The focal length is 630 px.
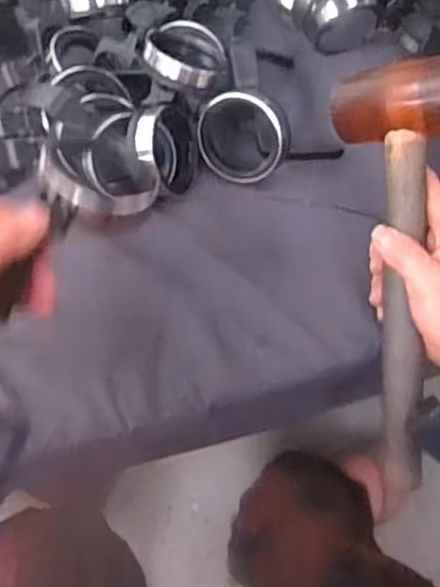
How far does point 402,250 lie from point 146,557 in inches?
23.76

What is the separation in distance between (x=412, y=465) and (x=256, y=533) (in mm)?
141

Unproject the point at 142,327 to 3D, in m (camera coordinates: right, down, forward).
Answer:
(-0.054, 0.023, 0.472)

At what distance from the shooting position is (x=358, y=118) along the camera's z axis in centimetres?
43.4

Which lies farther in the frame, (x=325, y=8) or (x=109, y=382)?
(x=325, y=8)

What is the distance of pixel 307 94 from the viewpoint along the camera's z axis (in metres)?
0.558

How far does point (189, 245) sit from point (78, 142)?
0.113 m

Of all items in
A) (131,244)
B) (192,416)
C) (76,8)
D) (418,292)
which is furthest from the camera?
(76,8)

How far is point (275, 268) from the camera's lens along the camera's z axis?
47.9 centimetres

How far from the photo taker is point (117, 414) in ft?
1.469

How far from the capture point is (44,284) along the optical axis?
1.226 ft

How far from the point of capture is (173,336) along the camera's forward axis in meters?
0.466

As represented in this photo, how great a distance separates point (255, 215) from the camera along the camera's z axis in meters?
0.500

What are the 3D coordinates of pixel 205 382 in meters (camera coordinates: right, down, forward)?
(-0.008, 0.060, 0.451)

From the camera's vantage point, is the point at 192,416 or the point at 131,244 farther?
the point at 131,244

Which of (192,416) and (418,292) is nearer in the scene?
(418,292)

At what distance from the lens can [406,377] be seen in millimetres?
425

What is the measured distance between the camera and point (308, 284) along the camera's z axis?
18.55 inches

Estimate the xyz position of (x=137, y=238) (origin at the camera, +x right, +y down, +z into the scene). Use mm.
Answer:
(-62, -44, 495)

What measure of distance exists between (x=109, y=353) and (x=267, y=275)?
0.418 feet

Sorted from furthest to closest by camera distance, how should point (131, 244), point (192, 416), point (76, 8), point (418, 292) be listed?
point (76, 8), point (131, 244), point (192, 416), point (418, 292)

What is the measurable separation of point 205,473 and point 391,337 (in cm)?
54.1

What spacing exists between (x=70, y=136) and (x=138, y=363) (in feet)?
0.581
